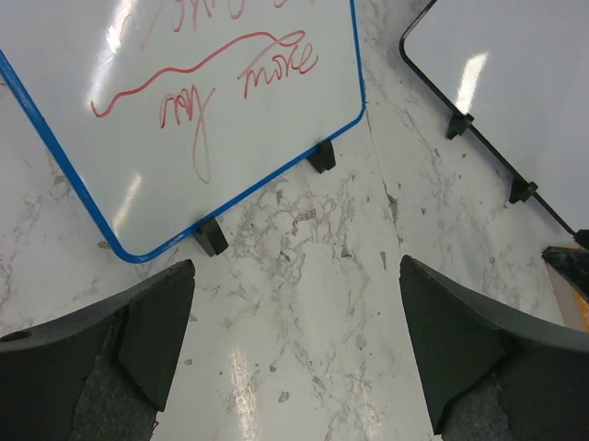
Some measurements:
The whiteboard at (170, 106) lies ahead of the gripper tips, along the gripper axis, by 5.4 inches.
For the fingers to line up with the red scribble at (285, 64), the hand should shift 0.4 inches to the left.
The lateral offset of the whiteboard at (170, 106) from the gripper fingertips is 3.4 inches to the left.
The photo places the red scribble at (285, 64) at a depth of 12.2 inches.
